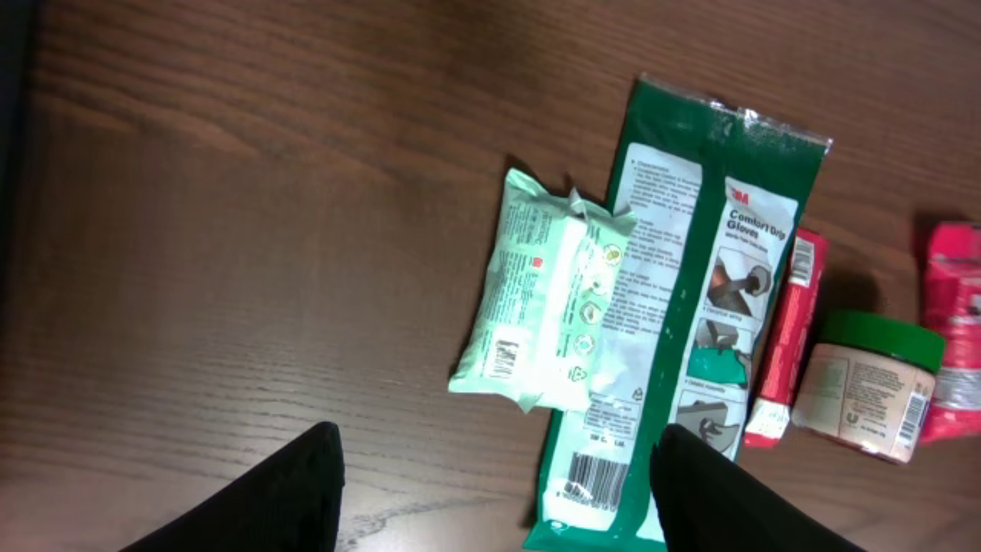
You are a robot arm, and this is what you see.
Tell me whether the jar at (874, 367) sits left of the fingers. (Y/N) N
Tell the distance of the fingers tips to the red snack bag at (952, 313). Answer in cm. 43.0
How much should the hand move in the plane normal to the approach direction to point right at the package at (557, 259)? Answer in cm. right 3.5 and down 4.2
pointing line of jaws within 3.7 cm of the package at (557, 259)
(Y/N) N
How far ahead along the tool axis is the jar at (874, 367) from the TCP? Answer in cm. 17.7
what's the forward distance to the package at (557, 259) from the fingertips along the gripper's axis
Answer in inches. 7.2
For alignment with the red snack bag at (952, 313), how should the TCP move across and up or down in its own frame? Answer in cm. right 33.6 and down 11.1
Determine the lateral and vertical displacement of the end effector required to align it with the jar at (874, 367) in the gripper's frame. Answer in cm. right 23.3 and down 11.1
